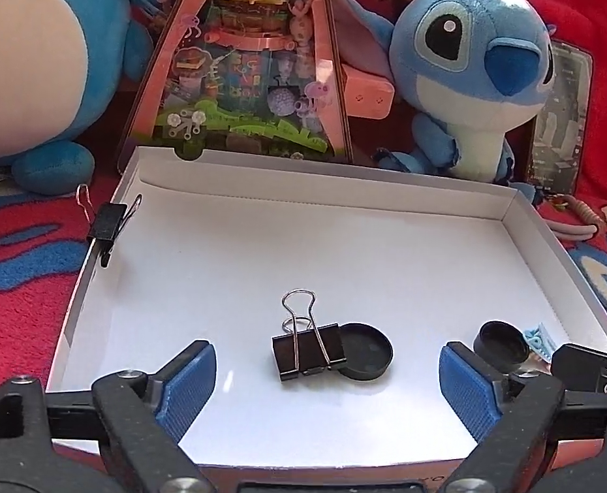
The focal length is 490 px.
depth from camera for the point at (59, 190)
31.4 centimetres
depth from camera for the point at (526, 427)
7.6 centimetres
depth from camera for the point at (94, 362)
21.0 centimetres
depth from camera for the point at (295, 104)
33.6 centimetres
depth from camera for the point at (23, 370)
20.4 centimetres
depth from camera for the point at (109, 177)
34.3 centimetres
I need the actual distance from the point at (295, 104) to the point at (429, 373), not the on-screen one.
20.3 centimetres
